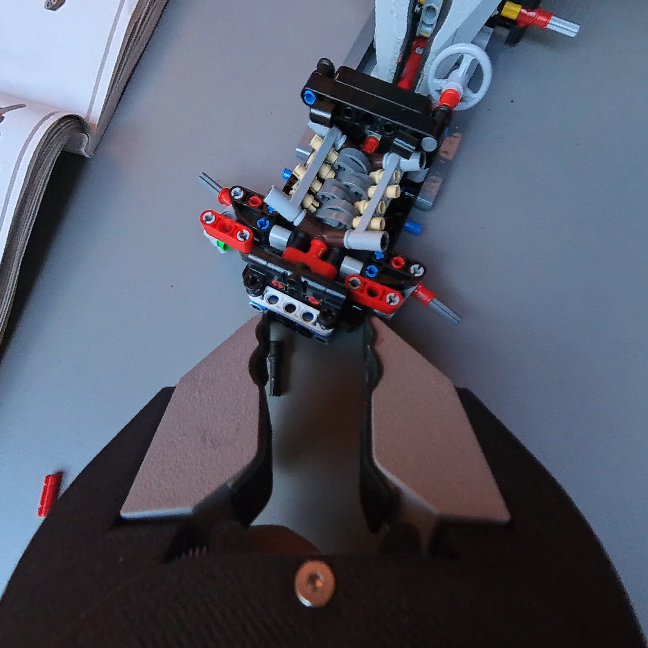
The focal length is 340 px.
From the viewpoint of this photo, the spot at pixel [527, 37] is 0.21 m away.
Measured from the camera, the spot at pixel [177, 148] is 0.18 m away.
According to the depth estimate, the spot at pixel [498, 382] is 0.15 m from the camera.
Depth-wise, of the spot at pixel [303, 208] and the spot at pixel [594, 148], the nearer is the spot at pixel [303, 208].
